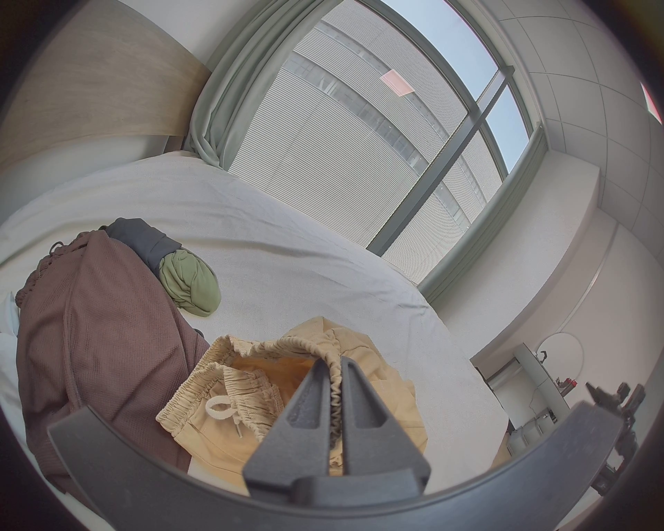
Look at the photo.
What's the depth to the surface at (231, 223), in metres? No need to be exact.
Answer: 0.51 meters
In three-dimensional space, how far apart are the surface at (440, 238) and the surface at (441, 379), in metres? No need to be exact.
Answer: 1.47 meters
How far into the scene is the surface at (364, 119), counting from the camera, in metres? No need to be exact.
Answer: 1.00 meters
